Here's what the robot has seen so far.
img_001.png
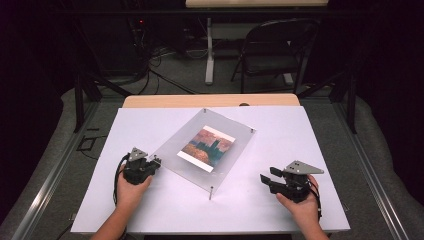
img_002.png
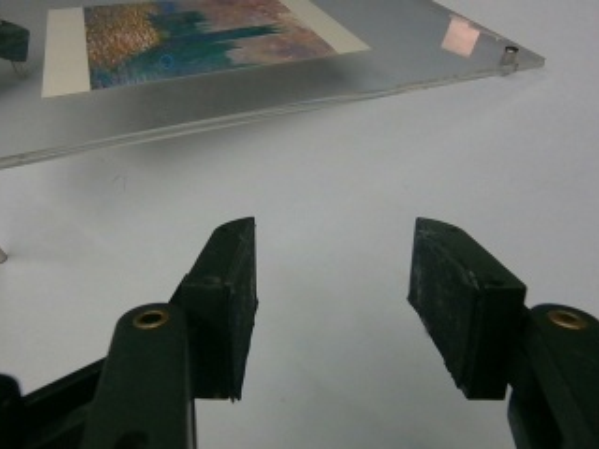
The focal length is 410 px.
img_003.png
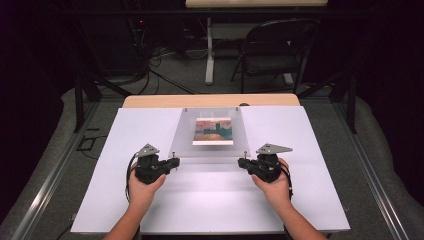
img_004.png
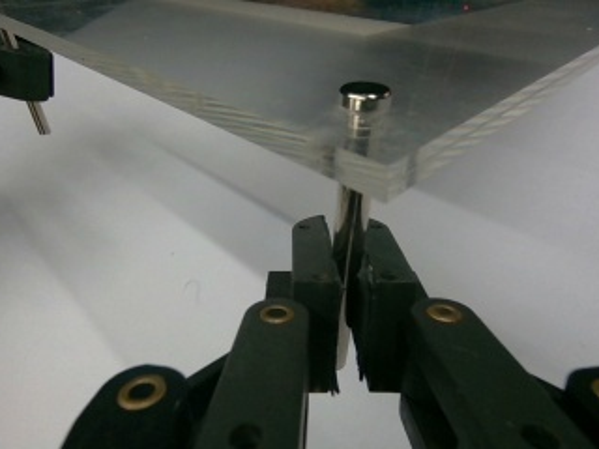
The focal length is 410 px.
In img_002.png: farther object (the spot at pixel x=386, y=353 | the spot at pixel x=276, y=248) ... The spot at pixel x=276, y=248.
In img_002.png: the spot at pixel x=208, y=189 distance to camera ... 22.2 cm.
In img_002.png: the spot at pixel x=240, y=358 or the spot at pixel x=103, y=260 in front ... The spot at pixel x=240, y=358.
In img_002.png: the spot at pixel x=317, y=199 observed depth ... 20.7 cm.
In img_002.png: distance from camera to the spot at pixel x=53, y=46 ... 25.1 cm.
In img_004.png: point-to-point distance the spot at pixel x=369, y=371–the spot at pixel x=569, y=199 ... 15.4 cm.
